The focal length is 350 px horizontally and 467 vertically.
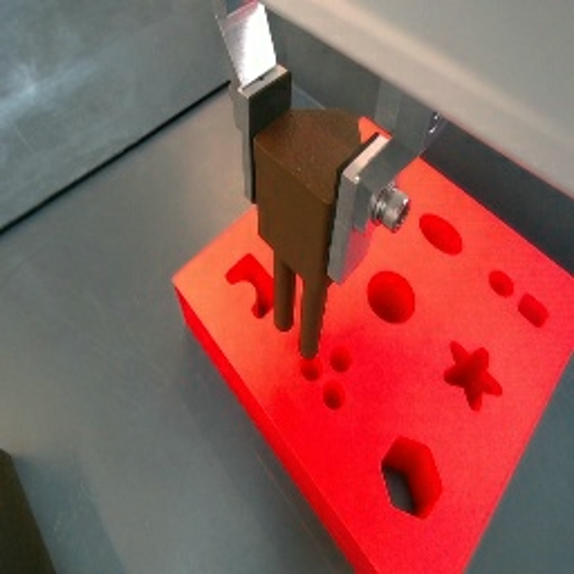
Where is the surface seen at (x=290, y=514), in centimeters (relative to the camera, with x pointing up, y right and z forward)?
(-11.7, 0.7, 24.1)

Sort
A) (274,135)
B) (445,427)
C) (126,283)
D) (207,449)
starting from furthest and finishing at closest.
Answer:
(126,283)
(207,449)
(445,427)
(274,135)

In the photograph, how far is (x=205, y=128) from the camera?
422mm

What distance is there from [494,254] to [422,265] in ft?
0.200

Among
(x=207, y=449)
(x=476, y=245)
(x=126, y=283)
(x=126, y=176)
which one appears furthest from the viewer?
(x=126, y=176)

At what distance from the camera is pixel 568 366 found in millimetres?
291

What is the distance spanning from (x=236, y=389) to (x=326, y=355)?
71 mm

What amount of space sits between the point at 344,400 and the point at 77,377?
21.4 cm

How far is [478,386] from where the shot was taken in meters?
0.244

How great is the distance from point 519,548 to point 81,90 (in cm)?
49.4

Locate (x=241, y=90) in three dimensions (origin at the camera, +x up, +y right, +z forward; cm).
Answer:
(5.3, -1.4, 12.5)

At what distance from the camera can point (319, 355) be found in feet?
0.785

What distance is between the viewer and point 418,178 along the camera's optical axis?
0.315 m

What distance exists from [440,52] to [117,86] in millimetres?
414

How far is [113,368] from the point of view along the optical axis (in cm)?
28.7

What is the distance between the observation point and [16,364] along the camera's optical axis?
28.8 cm

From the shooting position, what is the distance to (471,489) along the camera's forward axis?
20.1cm

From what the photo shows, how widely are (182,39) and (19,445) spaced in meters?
0.365

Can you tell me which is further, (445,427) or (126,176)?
(126,176)

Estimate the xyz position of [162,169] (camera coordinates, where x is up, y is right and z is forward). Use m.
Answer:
(0.101, -0.131, 0.390)

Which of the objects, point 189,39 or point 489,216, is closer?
point 489,216

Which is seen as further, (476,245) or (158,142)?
(158,142)

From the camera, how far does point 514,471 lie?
0.834 ft
